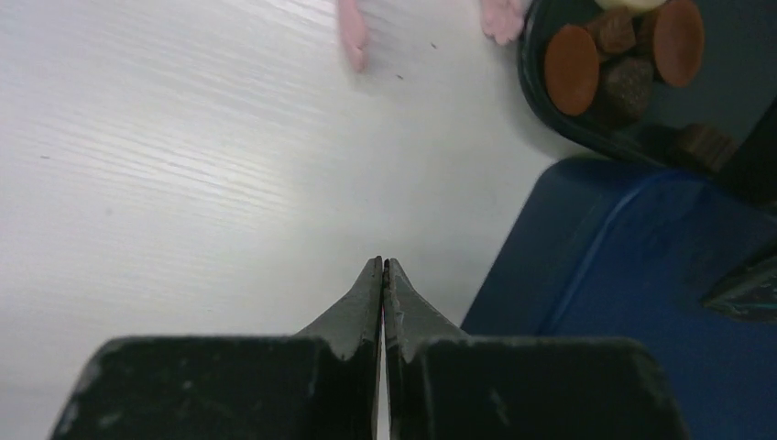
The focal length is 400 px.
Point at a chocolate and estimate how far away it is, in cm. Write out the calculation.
Pixel: (570, 54)
Edges: (571, 25), (571, 115)
Apparent size = 115 − 25 = 90 px
Actual size ≈ 3.8 cm
Depth = focal length × actual size / apparent size = 400 × 3.8 / 90 = 16.9 cm
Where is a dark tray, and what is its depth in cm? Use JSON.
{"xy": [729, 93], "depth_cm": 20.2}
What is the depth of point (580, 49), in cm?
17.0
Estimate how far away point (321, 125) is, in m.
0.18
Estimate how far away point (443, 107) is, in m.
0.18
